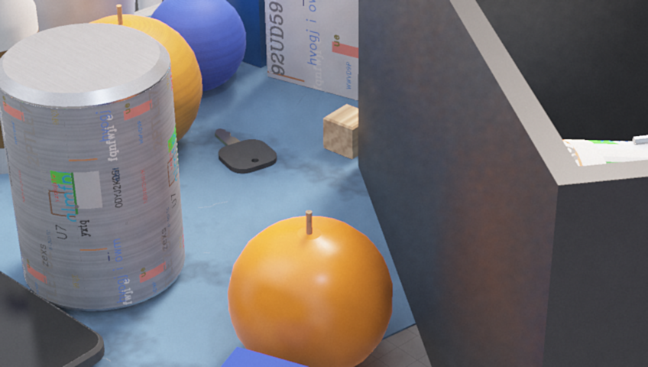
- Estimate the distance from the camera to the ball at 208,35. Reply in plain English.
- About 77.1 centimetres from the camera.
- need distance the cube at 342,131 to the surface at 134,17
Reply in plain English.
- Roughly 12.2 centimetres in a straight line.
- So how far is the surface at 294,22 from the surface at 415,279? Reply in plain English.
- Just about 23.0 centimetres.
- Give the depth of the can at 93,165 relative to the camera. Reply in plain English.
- 58.6 centimetres or so.
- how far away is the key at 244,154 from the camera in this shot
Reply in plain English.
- Its depth is about 74.1 centimetres.
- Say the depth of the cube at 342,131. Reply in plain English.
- Looks like 73.4 centimetres.
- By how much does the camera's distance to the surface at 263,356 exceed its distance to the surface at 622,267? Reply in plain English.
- 12.4 centimetres behind.
